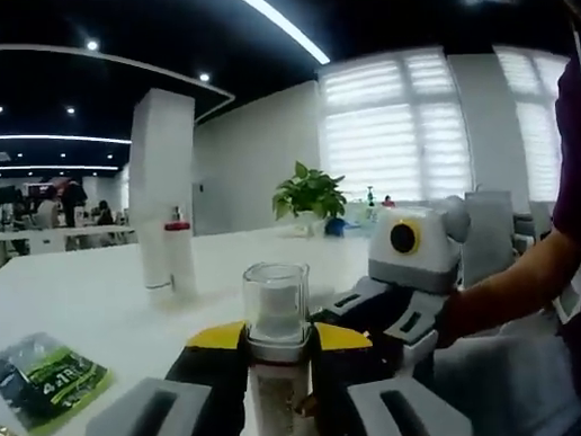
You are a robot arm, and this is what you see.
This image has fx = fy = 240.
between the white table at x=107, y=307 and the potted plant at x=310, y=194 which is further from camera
the potted plant
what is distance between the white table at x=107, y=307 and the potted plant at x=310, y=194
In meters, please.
approximately 1.02 m
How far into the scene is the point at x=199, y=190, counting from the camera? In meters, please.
approximately 3.78 m
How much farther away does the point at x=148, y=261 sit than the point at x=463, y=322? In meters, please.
approximately 0.14 m
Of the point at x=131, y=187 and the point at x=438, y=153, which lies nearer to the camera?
the point at x=438, y=153
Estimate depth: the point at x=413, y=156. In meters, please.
approximately 2.18 m
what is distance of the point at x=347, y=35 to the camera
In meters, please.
approximately 2.03 m
